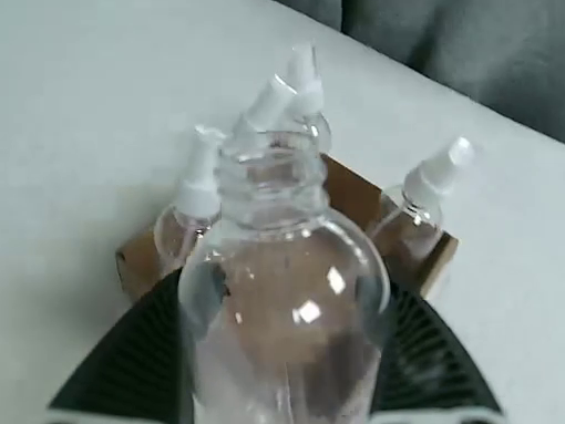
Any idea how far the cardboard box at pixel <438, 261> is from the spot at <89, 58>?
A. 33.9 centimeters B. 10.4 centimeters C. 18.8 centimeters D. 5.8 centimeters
A

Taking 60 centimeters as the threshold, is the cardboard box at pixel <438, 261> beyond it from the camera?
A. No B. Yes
A

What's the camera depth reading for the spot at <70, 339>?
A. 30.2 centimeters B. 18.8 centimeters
A

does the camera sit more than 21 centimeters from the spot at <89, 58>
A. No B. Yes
B

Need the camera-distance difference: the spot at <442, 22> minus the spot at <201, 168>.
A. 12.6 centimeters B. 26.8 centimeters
B

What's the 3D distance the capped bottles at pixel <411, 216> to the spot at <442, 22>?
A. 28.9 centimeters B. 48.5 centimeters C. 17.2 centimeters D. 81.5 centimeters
A

